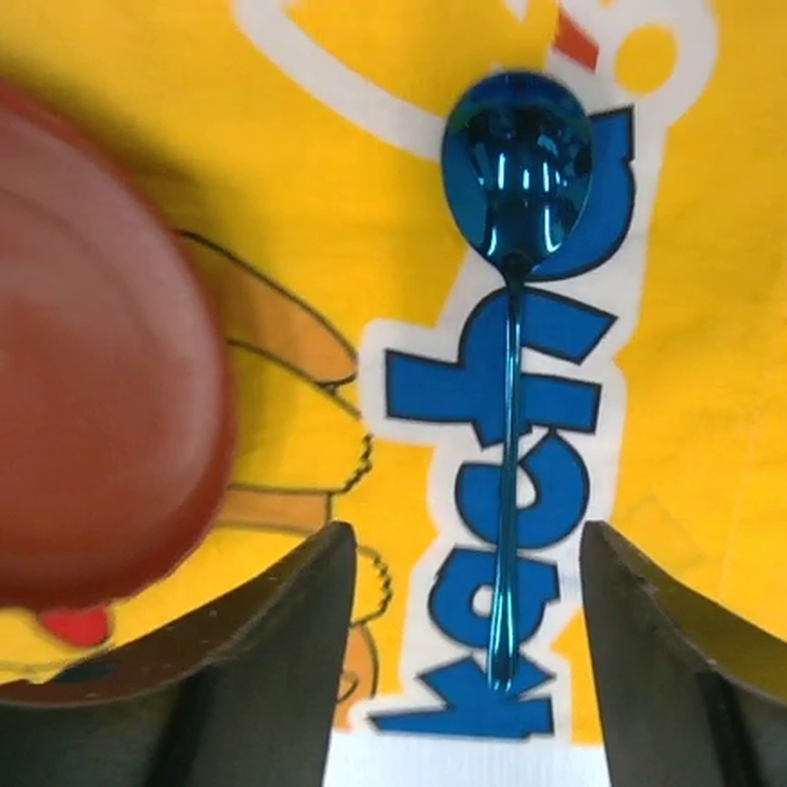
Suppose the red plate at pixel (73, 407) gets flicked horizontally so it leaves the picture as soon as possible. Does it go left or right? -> left
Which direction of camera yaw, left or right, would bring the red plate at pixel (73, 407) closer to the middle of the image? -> left
